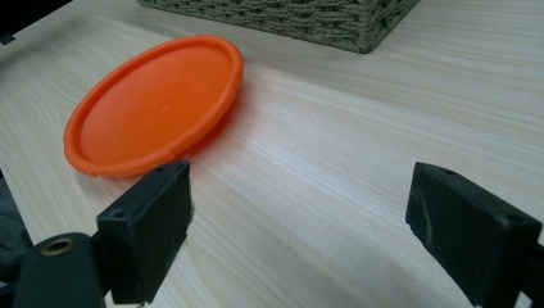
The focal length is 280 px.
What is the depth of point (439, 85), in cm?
17.4
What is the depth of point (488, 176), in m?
0.133
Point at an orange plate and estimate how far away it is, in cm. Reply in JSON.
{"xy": [159, 102], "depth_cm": 23.7}
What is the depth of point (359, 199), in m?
0.143
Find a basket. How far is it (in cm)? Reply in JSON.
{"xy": [348, 25], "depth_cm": 20.1}
